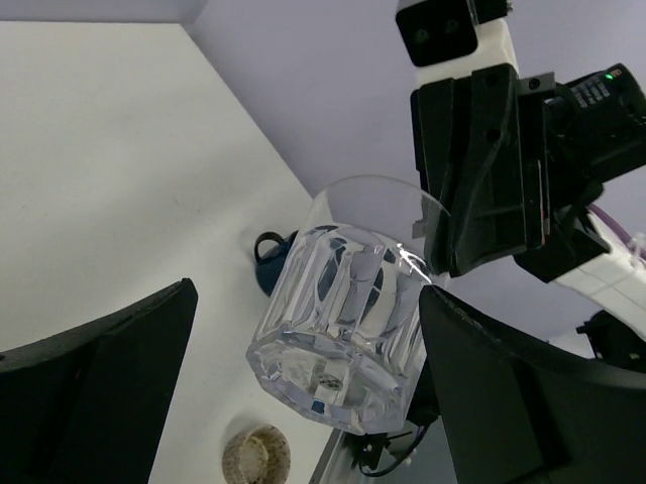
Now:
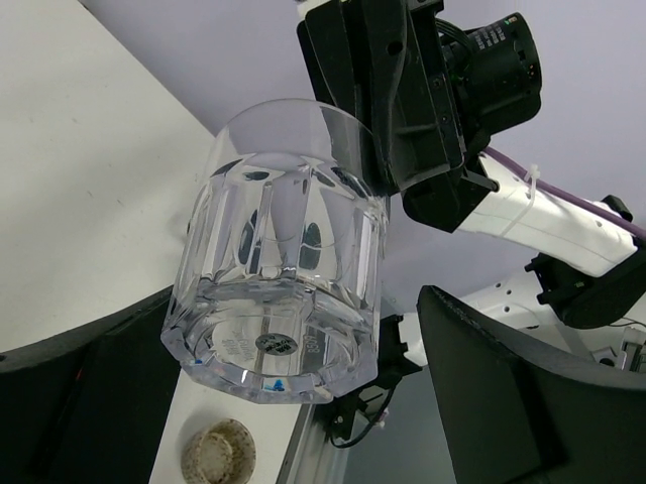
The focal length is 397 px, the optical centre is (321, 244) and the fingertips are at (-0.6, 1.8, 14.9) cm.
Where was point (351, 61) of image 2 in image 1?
[451, 139]
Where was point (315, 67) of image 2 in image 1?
[419, 133]
